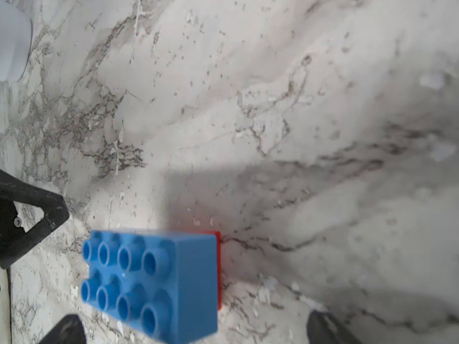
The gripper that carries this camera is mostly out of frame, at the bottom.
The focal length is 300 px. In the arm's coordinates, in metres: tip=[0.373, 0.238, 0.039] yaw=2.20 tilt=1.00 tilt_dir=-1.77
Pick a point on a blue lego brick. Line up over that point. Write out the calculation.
Blue lego brick: pixel (156, 282)
Where the gripper would land: (252, 315)
Gap right in the image ≈ -0.016 m
Gap up in the image ≈ 0.013 m
Image right, in the arm's axes = (cos(yaw), sin(yaw)) = (cos(2.20), sin(2.20)) = (-0.589, 0.808)
Image up, in the arm's axes = (-sin(yaw), cos(yaw)) = (-0.808, -0.589)
Move = gap right * image right + gap up * image up = -0.016 * (-0.589, 0.808) + 0.013 * (-0.808, -0.589) = (-0.001, -0.021) m
Goal = tip + move = (0.373, 0.238) + (-0.001, -0.021) = (0.372, 0.217) m
Distance to move = sqrt((-0.001)^2 + (-0.021)^2) = 0.021 m
Already lined up (within 0.02 m)? 0.021 >= 0.02, so no
